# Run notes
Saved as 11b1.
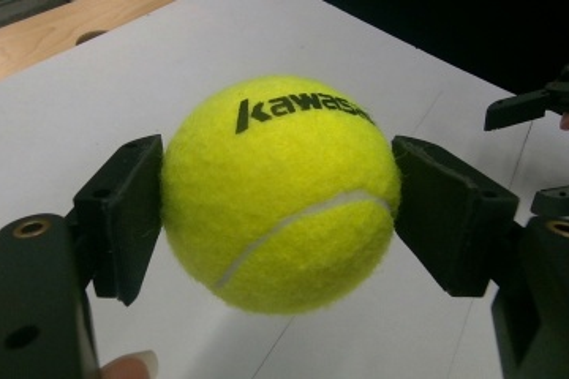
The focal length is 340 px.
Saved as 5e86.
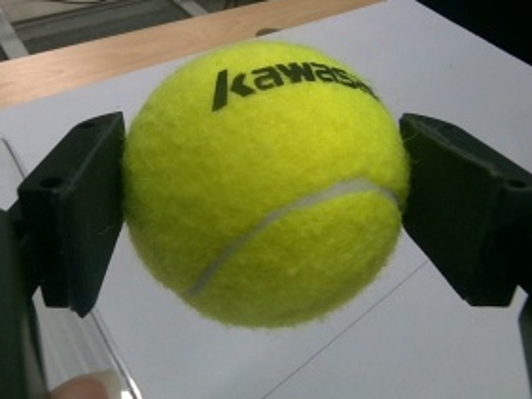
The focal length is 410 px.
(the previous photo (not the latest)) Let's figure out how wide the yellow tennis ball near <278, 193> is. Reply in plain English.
Somewhere near 55 millimetres.
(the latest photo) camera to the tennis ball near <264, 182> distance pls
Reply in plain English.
I'd say 66 millimetres.
